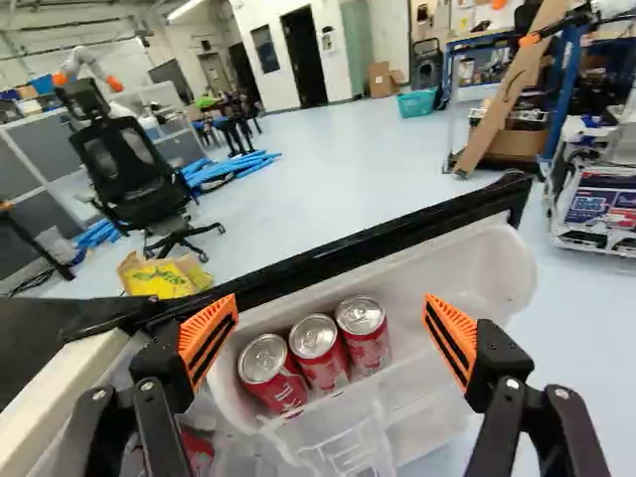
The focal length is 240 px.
Q1. The surface at (481,364) or the surface at (411,142), farther from camera?
a. the surface at (481,364) b. the surface at (411,142)
A1. b.

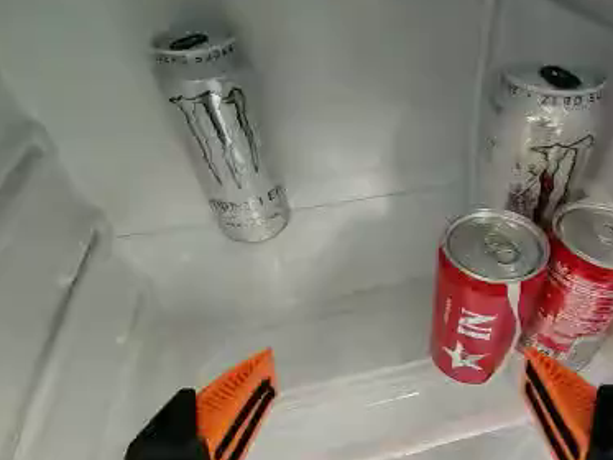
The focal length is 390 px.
Q2. The surface at (229,178) or the surface at (240,326), farther from camera?
a. the surface at (240,326) b. the surface at (229,178)
A2. a.

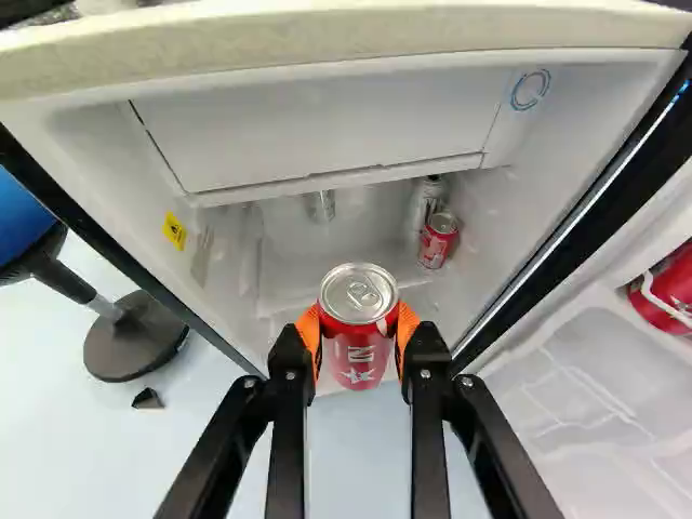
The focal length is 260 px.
Q3. The surface at (449,305) or the surface at (541,28), farther from camera?
a. the surface at (449,305) b. the surface at (541,28)
A3. a.

